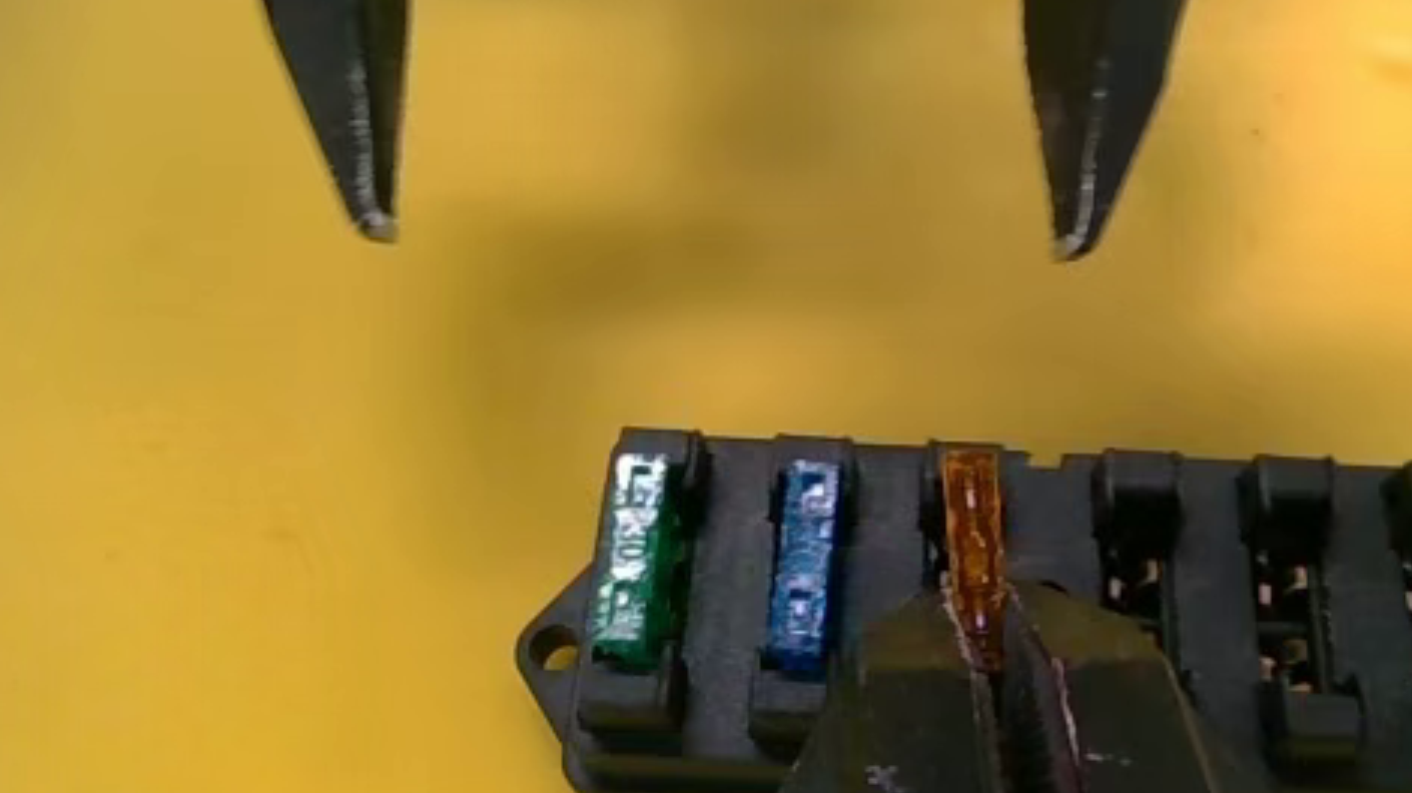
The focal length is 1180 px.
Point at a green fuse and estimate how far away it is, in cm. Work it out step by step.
Pixel: (629, 629)
Endpoints: (624, 668), (655, 454)
Size in pixels = √((655 - 624)² + (668 - 454)²) = 216 px
Physical size ≈ 2.2 cm
Distance = focal length × physical size / size in pixels = 1180 × 2.2 / 216 = 12.0 cm
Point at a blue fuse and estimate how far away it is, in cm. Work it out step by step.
Pixel: (809, 482)
Endpoints: (793, 677), (815, 465)
Size in pixels = √((815 - 793)² + (677 - 465)²) = 213 px
Physical size ≈ 2.2 cm
Distance = focal length × physical size / size in pixels = 1180 × 2.2 / 213 = 12.2 cm
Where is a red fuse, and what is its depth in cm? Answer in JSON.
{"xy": [971, 482], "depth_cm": 11.6}
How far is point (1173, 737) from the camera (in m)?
0.072
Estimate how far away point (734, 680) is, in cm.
11.5
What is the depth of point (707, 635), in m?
0.117
